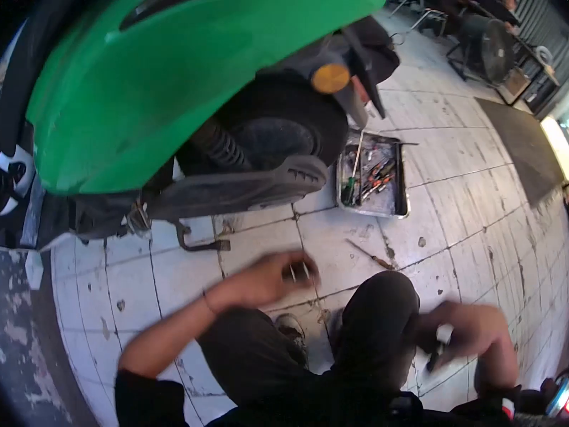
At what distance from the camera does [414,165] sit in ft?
2.715

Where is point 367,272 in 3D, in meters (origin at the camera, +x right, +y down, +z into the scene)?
(0.292, 0.209, 0.715)

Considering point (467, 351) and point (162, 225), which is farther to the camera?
point (162, 225)

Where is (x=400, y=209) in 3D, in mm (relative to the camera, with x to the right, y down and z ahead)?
(436, -19, 744)

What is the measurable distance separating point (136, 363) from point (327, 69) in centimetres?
54.5

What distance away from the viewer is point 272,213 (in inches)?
30.68

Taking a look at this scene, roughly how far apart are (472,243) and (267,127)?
991mm

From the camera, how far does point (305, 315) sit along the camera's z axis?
0.675m

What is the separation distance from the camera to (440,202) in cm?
78.2

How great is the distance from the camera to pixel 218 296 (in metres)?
0.247

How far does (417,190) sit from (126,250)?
1.260m

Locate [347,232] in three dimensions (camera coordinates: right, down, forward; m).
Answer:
(0.225, 0.067, 0.757)

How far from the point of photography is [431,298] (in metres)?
0.666

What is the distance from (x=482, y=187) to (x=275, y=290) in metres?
1.240

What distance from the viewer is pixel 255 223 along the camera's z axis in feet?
2.539

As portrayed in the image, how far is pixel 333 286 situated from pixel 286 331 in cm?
22.5

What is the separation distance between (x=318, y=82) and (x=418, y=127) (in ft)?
3.159

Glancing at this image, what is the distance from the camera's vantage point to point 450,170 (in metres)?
0.832

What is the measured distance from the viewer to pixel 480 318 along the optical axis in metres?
0.138

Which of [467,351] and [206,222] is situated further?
[206,222]

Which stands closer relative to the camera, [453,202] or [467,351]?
[467,351]
